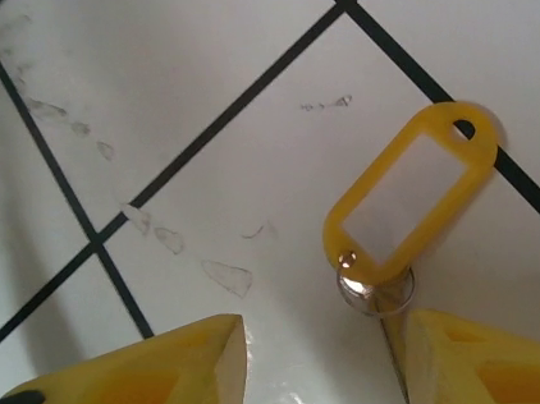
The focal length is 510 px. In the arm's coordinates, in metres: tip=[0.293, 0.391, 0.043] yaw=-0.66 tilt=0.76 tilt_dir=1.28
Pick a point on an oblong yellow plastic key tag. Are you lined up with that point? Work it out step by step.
Oblong yellow plastic key tag: at (410, 188)
Where the gripper would land, going straight down: (363, 324)
Error right in the image ~ 0.012 m
Error up in the image ~ 0.031 m
Image right, in the arm's axes = (cos(yaw), sin(yaw)) = (cos(-0.66), sin(-0.66)) = (0.790, -0.613)
Image up, in the arm's axes = (-sin(yaw), cos(yaw)) = (0.613, 0.790)
Move = error right * image right + error up * image up = 0.012 * (0.790, -0.613) + 0.031 * (0.613, 0.790) = (0.028, 0.017) m
New position = tip + move = (0.293, 0.391) + (0.028, 0.017) = (0.321, 0.408) m
Distance to move = sqrt(0.028**2 + 0.017**2) = 0.033 m
Lined up (within 0.02 m)? 0.033 >= 0.02, so no
